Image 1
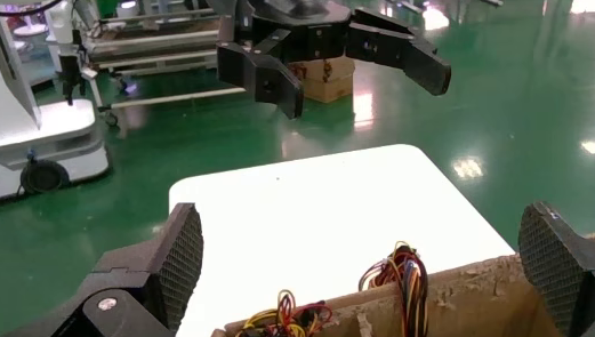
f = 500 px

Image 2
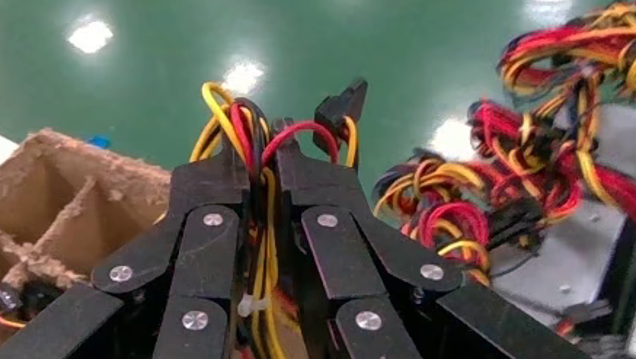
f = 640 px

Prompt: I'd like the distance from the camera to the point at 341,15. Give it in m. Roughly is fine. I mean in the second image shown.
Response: 2.3 metres

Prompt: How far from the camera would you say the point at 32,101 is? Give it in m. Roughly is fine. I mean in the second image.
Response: 2.3 metres

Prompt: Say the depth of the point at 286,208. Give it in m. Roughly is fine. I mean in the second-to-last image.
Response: 1.0 metres

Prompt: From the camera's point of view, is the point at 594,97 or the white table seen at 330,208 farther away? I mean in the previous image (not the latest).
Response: The point at 594,97

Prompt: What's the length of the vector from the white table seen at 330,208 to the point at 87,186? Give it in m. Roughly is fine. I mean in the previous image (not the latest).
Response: 2.0 metres

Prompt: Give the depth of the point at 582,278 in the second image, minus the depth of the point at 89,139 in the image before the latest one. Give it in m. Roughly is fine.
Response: -2.1 metres

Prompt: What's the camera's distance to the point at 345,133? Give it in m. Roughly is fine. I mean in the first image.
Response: 2.9 metres

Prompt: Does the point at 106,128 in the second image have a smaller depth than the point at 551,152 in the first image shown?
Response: Yes

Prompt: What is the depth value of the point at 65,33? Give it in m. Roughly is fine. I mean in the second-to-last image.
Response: 2.3 metres

